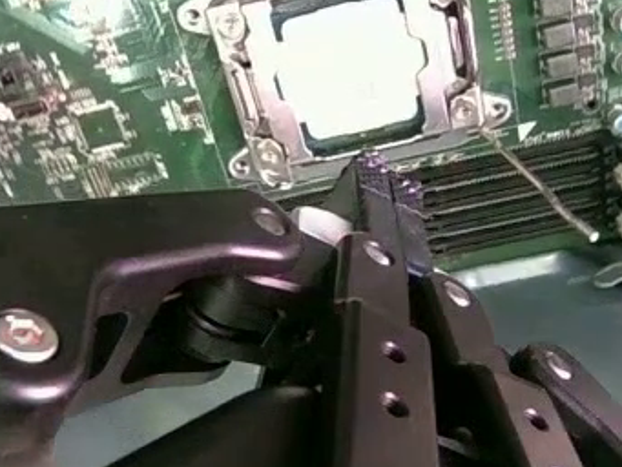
- camera to point x=608, y=354 distance pls
(Unit: centimeters) Just the number.
= 23.4
- Checking: how far is point x=405, y=329 from my camera right now? (Unit: centimeters) Just the number.
= 10.0
- Is the gap between the camera and point x=130, y=93 smaller than 16 cm? (yes/no)
= no
